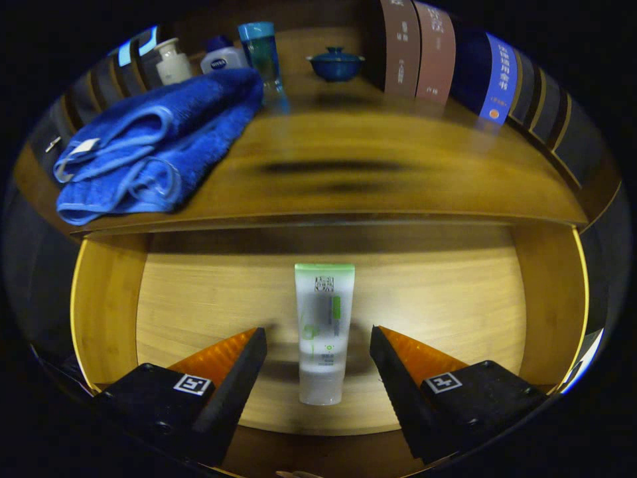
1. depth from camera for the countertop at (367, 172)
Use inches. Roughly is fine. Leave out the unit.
4
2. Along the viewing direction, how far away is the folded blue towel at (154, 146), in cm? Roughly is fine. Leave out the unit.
9
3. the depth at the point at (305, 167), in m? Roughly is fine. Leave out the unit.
0.12
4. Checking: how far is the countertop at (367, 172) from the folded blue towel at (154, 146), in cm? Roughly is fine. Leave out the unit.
13
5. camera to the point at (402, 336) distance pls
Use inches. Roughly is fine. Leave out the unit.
5
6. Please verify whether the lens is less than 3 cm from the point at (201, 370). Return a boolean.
false
